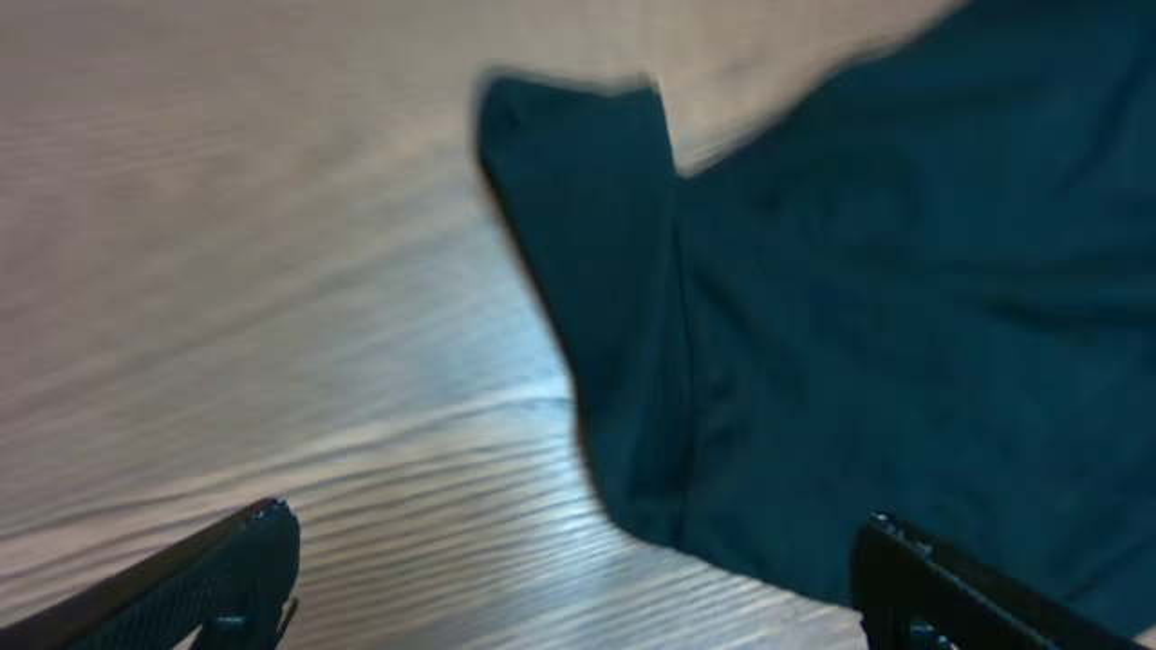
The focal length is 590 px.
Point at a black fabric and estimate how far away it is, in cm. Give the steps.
Position in the image: (853, 309)
Endpoints: (818, 89), (818, 596)
Apparent size = 596 − 89 = 507 px
True size ≈ 22.7 cm
Distance from the camera = focal length × true size / apparent size = 590 × 22.7 / 507 = 26.4 cm
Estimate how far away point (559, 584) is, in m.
0.214
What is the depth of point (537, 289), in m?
0.240
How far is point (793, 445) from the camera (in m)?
0.237
